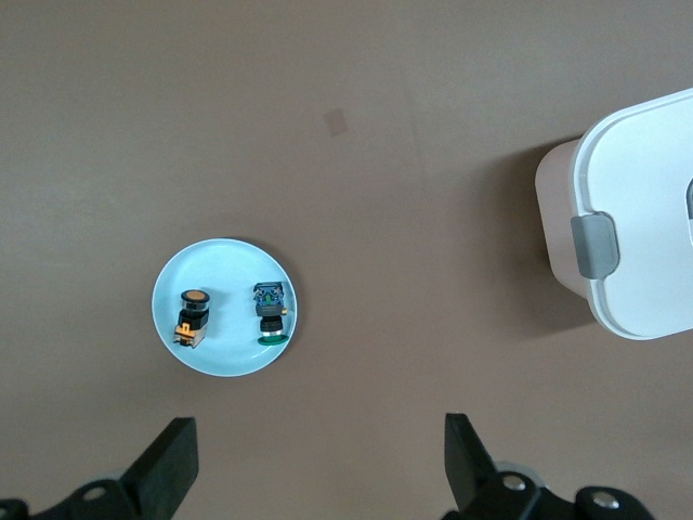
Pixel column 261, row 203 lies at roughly 53.2cm from the camera.
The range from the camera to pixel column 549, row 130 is 53.0cm.
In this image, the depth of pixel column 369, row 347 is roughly 57.3cm.
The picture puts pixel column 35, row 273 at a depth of 53.4cm.
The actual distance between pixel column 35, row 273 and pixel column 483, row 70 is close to 62.2cm.
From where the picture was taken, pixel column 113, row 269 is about 53.8cm away.
